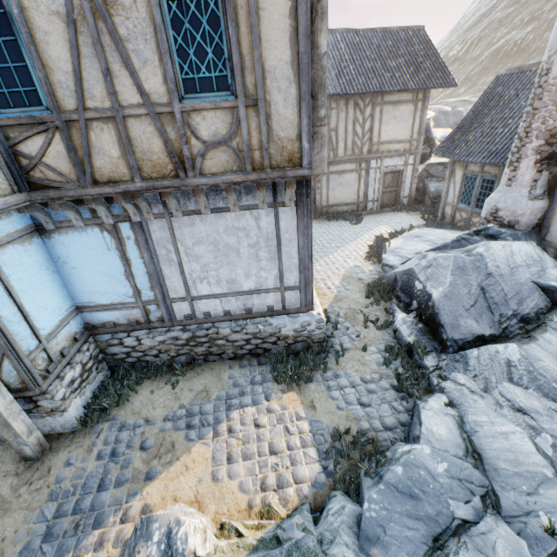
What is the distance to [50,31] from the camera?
3.37 meters

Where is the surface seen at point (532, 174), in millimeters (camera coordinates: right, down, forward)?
(7323, -3002, 8039)

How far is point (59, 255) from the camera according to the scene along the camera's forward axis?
17.3 feet

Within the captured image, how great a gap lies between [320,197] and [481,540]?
46.3 feet

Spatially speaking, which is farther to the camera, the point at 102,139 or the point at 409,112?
the point at 409,112

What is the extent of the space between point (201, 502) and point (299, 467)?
1.51m

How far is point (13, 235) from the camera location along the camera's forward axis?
14.8ft

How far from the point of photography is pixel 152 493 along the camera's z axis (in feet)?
13.8

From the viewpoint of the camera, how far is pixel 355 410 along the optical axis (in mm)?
5156

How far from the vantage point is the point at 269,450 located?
4.63m

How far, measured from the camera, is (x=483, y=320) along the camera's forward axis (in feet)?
20.7

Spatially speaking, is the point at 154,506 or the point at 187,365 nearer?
the point at 154,506

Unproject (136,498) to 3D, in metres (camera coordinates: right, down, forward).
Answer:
(-2.12, 3.28, 4.16)

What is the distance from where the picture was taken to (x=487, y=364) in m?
5.41

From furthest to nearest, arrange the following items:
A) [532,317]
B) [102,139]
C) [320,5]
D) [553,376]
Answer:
[532,317] → [553,376] → [102,139] → [320,5]

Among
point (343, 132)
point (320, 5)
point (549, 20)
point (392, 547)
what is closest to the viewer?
point (392, 547)

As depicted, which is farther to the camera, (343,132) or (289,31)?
(343,132)

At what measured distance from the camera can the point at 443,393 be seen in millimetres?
5172

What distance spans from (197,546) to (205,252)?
4248mm

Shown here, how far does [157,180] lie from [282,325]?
3.74 meters

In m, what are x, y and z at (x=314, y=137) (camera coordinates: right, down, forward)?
(0.54, -2.13, 4.20)

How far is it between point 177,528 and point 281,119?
543 cm

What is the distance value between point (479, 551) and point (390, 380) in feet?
8.82
